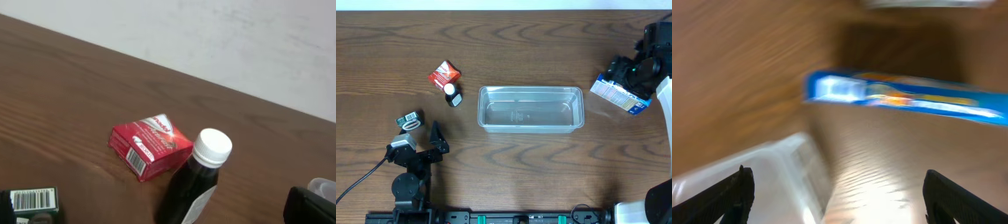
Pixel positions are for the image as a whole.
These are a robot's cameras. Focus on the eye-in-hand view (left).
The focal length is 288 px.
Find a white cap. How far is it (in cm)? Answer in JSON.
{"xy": [213, 147], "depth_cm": 24.1}
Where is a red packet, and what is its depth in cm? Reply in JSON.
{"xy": [149, 147], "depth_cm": 33.0}
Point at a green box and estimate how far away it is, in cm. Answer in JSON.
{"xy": [30, 216], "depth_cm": 20.2}
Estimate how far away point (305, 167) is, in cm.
45.1
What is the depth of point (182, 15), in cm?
58.1
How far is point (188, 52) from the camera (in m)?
0.615
